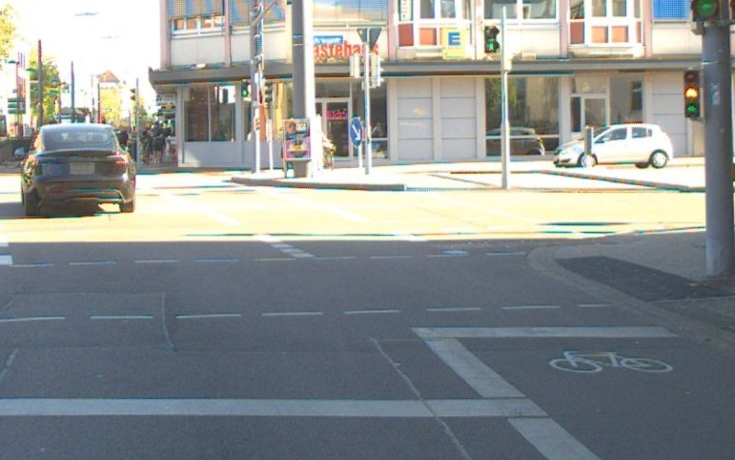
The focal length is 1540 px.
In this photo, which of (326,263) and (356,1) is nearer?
(326,263)

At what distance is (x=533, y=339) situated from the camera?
1096cm

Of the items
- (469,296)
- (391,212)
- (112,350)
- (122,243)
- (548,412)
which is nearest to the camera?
(548,412)

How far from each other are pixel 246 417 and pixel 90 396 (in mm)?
1020

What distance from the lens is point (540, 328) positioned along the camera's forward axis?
37.5ft

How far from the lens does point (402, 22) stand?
58329mm

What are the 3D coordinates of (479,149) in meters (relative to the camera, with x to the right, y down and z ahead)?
(4.29, -2.94, 59.25)

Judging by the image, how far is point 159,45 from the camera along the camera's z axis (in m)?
61.0

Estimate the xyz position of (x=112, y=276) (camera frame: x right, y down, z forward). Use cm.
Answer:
(-249, 44, 1504)

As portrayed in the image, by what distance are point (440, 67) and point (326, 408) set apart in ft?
164

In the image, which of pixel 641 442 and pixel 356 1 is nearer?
pixel 641 442

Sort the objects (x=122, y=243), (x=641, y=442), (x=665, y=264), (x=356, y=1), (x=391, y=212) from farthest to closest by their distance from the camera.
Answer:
1. (x=356, y=1)
2. (x=391, y=212)
3. (x=122, y=243)
4. (x=665, y=264)
5. (x=641, y=442)

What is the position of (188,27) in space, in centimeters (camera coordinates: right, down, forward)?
(-712, -767, 6079)

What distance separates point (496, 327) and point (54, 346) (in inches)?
129

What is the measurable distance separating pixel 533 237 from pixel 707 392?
11.4 metres

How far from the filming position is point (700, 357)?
10332mm

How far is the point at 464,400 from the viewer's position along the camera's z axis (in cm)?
851

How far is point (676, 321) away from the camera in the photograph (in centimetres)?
1200

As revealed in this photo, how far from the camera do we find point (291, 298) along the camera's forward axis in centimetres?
1332

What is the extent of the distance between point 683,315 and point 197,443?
599cm

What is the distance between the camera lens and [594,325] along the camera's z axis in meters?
11.7

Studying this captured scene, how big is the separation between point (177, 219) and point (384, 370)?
48.6 feet

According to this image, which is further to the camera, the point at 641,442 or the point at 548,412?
the point at 548,412
